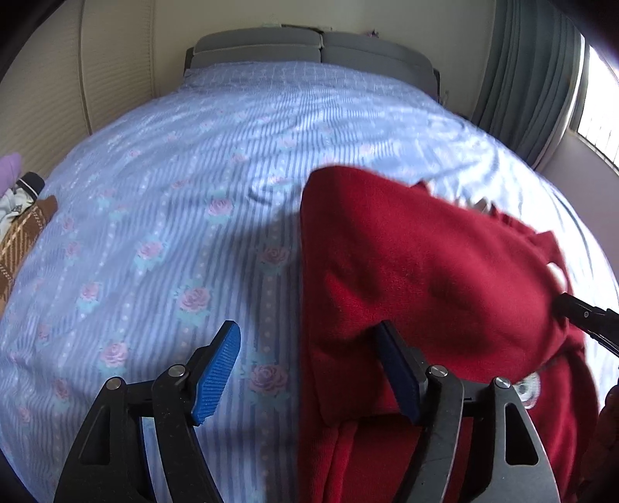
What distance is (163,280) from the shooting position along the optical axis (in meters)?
0.143

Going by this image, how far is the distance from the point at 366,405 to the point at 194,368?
0.073 meters

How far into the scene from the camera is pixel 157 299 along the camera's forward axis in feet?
0.439

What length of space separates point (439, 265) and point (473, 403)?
77 mm

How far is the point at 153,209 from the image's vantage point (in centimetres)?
18.0

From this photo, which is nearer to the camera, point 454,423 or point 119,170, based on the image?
point 454,423

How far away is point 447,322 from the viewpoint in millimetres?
104

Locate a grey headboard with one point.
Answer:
(310, 47)

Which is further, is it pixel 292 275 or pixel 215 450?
pixel 292 275

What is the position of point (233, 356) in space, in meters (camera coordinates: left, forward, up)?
(0.034, 0.101, -0.044)

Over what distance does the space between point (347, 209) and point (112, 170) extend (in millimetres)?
340

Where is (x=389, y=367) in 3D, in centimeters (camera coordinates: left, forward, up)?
(-3.4, 8.7, -4.4)

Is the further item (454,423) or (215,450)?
(215,450)

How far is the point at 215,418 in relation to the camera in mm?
97

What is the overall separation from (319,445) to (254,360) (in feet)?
0.192

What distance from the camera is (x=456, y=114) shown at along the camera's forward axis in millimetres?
1564

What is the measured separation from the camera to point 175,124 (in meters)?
0.345

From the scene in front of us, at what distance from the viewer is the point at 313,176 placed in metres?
0.142
